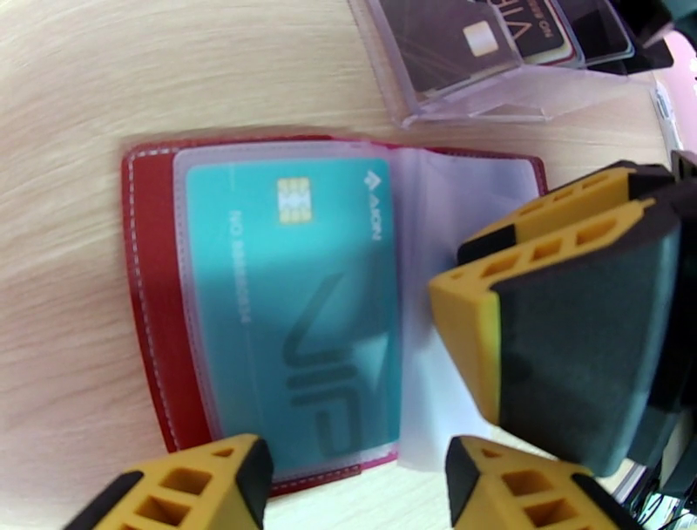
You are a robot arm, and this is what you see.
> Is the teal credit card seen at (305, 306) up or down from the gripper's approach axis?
Up.
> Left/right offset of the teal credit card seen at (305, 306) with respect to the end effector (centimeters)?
1.4 cm to the left.
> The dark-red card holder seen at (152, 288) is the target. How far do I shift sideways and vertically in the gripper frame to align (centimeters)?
5.2 cm to the left, 4.3 cm up.
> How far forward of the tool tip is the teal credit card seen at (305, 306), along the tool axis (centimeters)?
About 2.1 cm.
